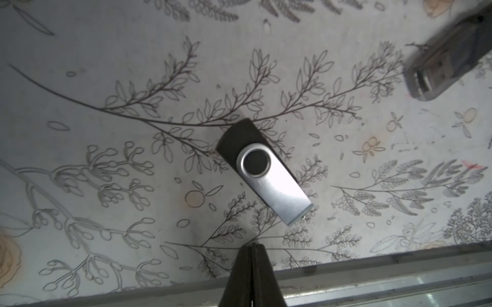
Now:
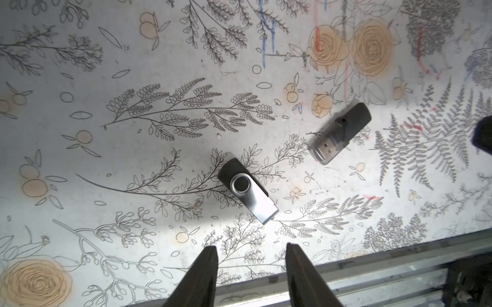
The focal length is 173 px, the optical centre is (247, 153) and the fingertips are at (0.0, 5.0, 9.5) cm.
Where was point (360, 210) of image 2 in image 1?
[453, 183]
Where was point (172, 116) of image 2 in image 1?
out of view
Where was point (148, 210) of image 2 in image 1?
[141, 148]
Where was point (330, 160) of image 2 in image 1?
[436, 95]
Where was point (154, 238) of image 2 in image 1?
[151, 197]
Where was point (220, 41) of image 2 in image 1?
out of view
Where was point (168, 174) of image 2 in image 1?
[176, 88]
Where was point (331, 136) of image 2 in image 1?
[452, 48]
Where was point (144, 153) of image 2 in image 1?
[134, 38]
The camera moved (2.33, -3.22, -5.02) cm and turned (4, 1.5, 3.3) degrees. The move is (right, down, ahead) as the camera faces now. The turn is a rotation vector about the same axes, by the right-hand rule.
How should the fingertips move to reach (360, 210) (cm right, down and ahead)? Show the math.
Same point in image 1: (453, 183)
Lens distortion: small
With the camera's turn undone = (453, 183) rotated by (-4, -1.5, -3.3) degrees = (446, 183)
Parallax in x = 446 - 360 = 86 px
Pixels from centre = 446 - 247 = 199 px
Depth = (focal length · move right - pixels from centre · move ahead) / parallax = (173 · 2.33 - 199 · (-5.02)) / 86 = (403.09 - (-998.98)) / 86 = 1402.07 / 86 = 16.3 cm
Right of the camera ≈ 10.7 cm
Down from the camera ≈ 5.1 cm
From the fingertips = (right, down, depth) - fingertips = (10.7, 5.1, 16.3) - (0.0, 5.0, 9.5) = (10.7, 0.1, 6.8) cm
Would the fingertips close on that exact spot? no
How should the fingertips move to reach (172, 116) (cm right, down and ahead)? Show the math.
Same point in image 1: out of view, so can't triangulate
Estimated depth ≈ 11.4 cm
Right of the camera = (x - centre x) · depth / focal length = (172 - 247) · 11.4 / 173 = -4.9 cm
Down from the camera = (y - centre y) · depth / focal length = (116 - 153) · 11.4 / 173 = -2.4 cm
From the fingertips = (right, down, depth) - fingertips = (-4.9, -2.4, 11.4) - (0.0, 5.0, 9.5) = (-4.9, -7.4, 1.9) cm
Would the fingertips close on that exact spot? no
